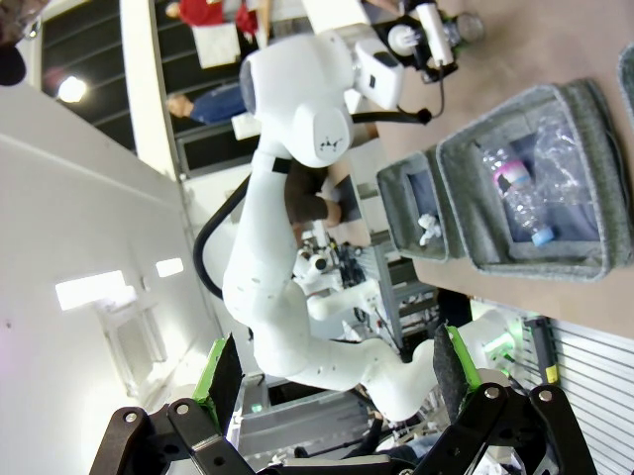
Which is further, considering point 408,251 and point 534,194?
point 408,251

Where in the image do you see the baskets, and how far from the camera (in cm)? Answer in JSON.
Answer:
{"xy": [555, 262], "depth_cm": 40.2}

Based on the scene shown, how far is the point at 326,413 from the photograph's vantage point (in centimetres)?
459.6

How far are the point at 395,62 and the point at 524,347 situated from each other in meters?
0.726

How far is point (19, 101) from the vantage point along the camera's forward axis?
168.9cm

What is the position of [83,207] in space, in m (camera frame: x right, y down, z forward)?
(-1.892, -0.323, 2.547)

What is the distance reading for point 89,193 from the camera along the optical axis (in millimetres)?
2694

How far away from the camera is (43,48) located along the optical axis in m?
4.697

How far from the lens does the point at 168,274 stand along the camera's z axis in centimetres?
429.8

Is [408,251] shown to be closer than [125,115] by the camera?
Yes

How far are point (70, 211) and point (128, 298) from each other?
975 mm

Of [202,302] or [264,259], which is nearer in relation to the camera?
[264,259]

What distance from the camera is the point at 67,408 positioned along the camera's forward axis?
1.621 metres

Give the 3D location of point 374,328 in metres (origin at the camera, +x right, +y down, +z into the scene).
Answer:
(0.367, 0.499, 2.176)

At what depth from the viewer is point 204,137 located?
5.865 m

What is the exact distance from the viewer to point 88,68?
499.6 cm

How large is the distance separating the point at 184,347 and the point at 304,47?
13.827 ft

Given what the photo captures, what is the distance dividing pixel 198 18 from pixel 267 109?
417.5cm
